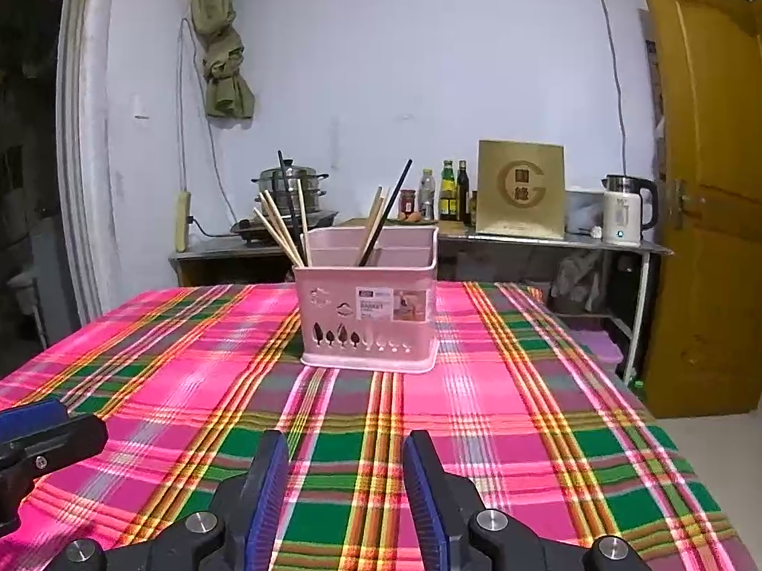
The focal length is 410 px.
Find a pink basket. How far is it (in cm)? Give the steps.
Position in the image: (369, 317)
Endpoints: (299, 300), (436, 299)
Apparent span = √((436 - 299)² + (300 - 299)²) = 137 px
Real span ≈ 14.1 cm
Depth = focal length × real span / apparent span = 410 × 14.1 / 137 = 42.2 cm
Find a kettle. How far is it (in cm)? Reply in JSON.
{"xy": [622, 205], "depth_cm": 106.8}
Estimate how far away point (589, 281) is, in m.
1.449
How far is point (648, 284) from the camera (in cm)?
119.3
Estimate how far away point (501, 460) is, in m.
0.278
